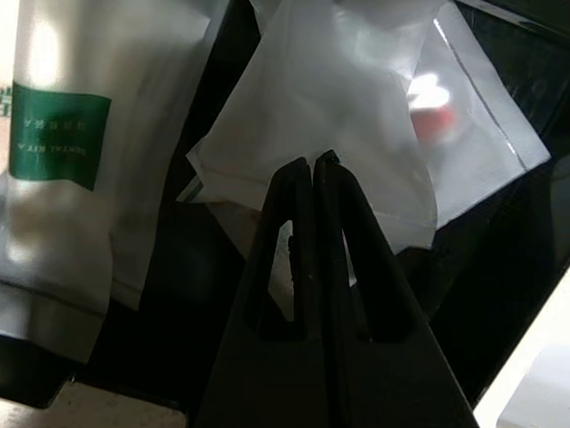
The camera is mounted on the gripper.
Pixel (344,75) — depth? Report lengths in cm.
Maybe 14.7 cm.
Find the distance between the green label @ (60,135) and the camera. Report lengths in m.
Roughly 0.148 m.
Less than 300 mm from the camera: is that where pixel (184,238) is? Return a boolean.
true
